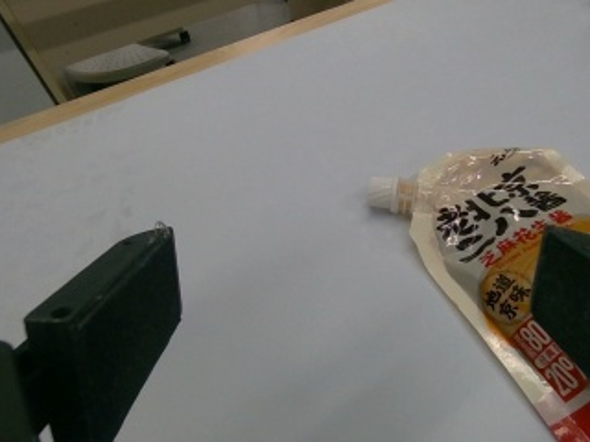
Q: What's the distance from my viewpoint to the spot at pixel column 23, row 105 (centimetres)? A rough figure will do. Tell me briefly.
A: Roughly 120 centimetres from the viewpoint.
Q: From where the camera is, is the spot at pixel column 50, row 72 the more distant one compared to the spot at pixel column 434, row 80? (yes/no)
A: Yes.
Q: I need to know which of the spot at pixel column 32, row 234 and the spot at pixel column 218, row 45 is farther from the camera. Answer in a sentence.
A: The spot at pixel column 218, row 45 is further away.
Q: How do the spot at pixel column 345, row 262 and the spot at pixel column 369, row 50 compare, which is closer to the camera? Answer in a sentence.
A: That would be the spot at pixel column 345, row 262.
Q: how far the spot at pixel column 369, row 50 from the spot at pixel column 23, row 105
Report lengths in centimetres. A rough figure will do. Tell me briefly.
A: Roughly 121 centimetres in a straight line.
